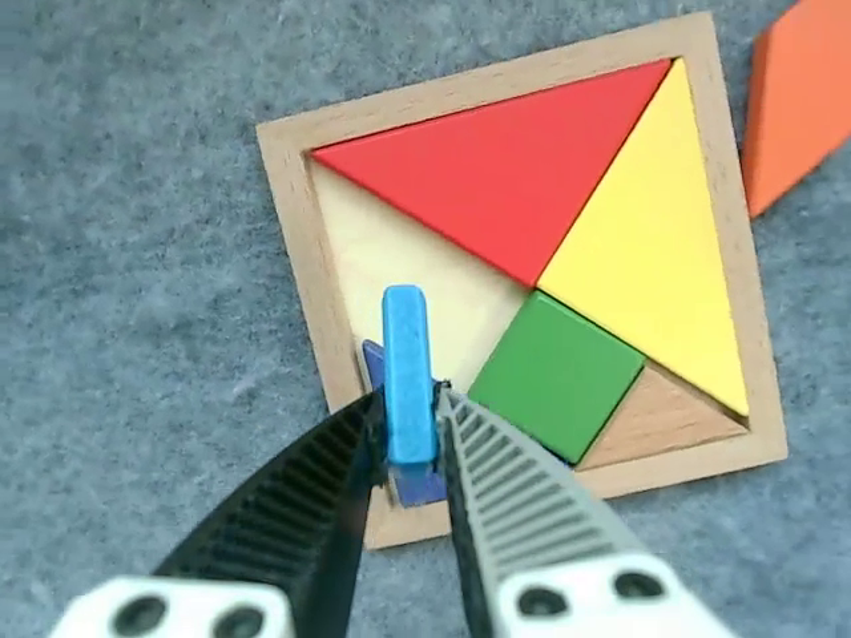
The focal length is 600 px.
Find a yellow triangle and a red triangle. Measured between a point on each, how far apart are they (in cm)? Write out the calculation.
Yellow triangle: pixel (652, 239), depth ~ 15.8 cm
Red triangle: pixel (512, 165), depth ~ 15.7 cm
Difference across the image ~ 4.2 cm
Depth difference = 15.8 - 15.7 = 0.1 cm
Distance = sqrt(difference across the image**2 + depth difference**2) = sqrt(4.2**2 + 0.1**2) = 4.2 cm
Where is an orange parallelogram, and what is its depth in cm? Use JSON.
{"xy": [798, 100], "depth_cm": 15.4}
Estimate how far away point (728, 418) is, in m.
0.163
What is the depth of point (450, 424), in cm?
12.0
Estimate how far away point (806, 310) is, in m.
0.169
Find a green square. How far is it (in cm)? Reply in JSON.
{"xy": [557, 376], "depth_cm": 16.2}
